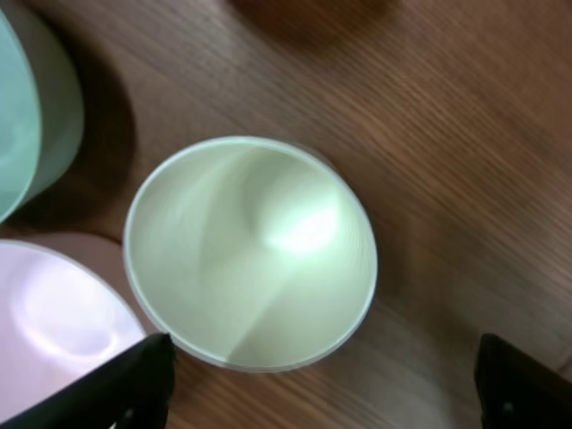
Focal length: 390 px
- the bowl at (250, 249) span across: 7.6 cm
